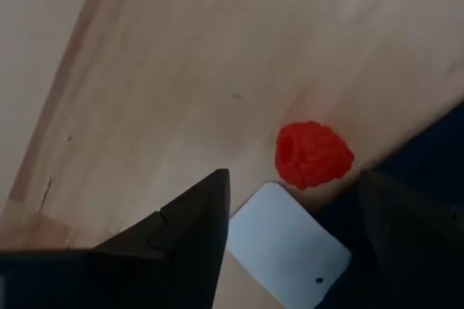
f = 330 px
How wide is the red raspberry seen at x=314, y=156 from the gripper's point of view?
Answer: Approx. 2.7 cm
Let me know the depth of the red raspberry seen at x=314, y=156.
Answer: Approx. 11.7 cm
